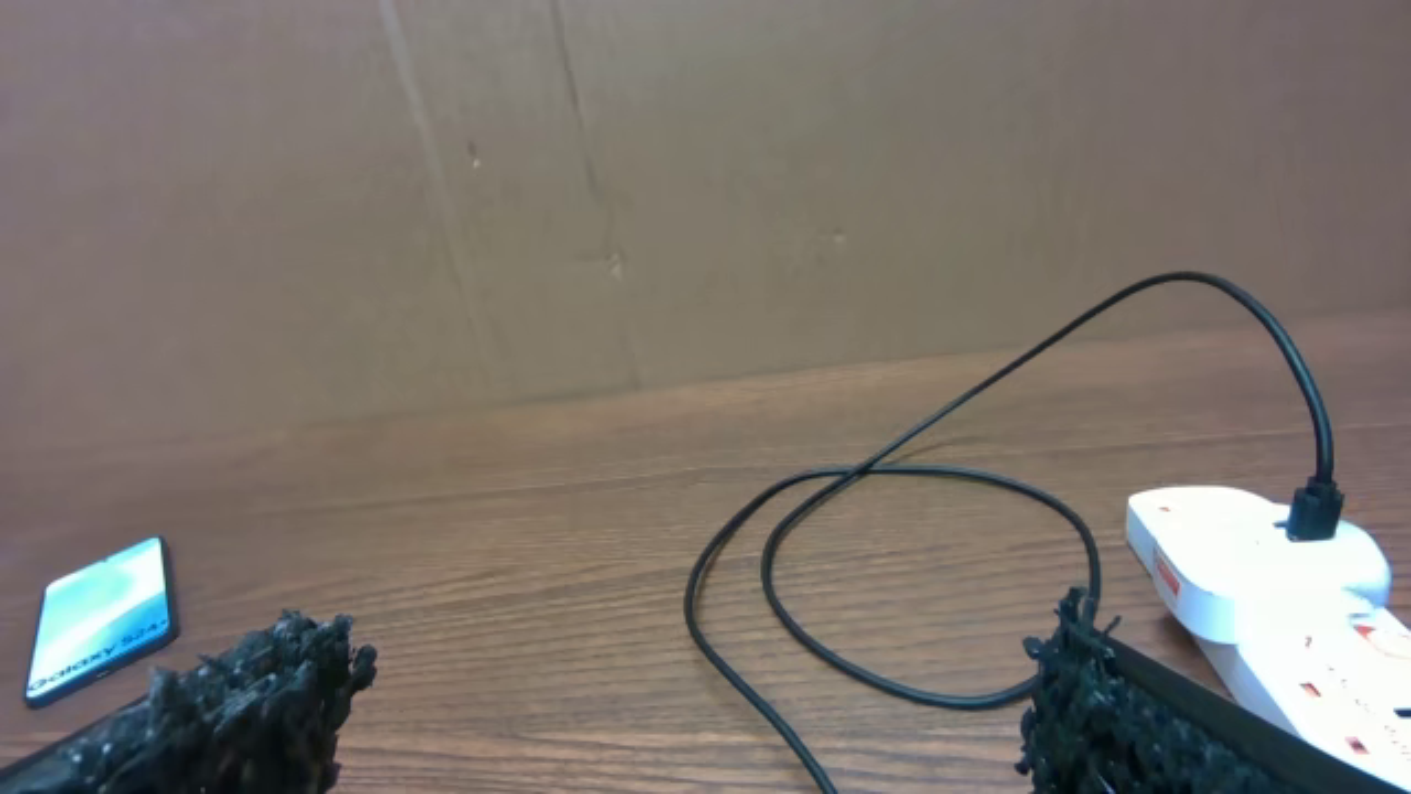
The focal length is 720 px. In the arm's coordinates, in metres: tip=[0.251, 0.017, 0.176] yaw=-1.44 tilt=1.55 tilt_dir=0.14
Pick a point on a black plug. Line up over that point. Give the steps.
Black plug: at (1315, 510)
Going straight down, the gripper lands: below the picture
Offset right in the picture ≈ 0.209 m
Offset up in the picture ≈ 0.150 m
Picture right, in the arm's axes = (cos(yaw), sin(yaw)) = (cos(-1.44), sin(-1.44)) = (0.130, -0.991)
Picture up, in the arm's axes = (-sin(yaw), cos(yaw)) = (0.991, 0.130)
Move = offset right * picture right + offset up * picture up = 0.209 * (0.130, -0.991) + 0.150 * (0.991, 0.130) = (0.176, -0.188) m
Target = tip + move = (0.251, 0.017) + (0.176, -0.188) = (0.427, -0.171) m
Distance to move = sqrt(0.176^2 + (-0.188)^2) = 0.258 m
Lined up already (within 0.02 m)? 0.258 >= 0.02, so no
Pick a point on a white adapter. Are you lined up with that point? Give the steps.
White adapter: at (1275, 598)
Going straight down, the gripper lands: below the picture
Offset right in the picture ≈ 0.188 m
Offset up in the picture ≈ 0.134 m
Picture right, in the arm's axes = (cos(yaw), sin(yaw)) = (cos(-1.44), sin(-1.44)) = (0.130, -0.991)
Picture up, in the arm's axes = (-sin(yaw), cos(yaw)) = (0.991, 0.130)
Move = offset right * picture right + offset up * picture up = 0.188 * (0.130, -0.991) + 0.134 * (0.991, 0.130) = (0.157, -0.169) m
Target = tip + move = (0.251, 0.017) + (0.157, -0.169) = (0.408, -0.152) m
Distance to move = sqrt(0.157^2 + (-0.169)^2) = 0.231 m
Lined up (within 0.02 m)? 0.231 >= 0.02, so no
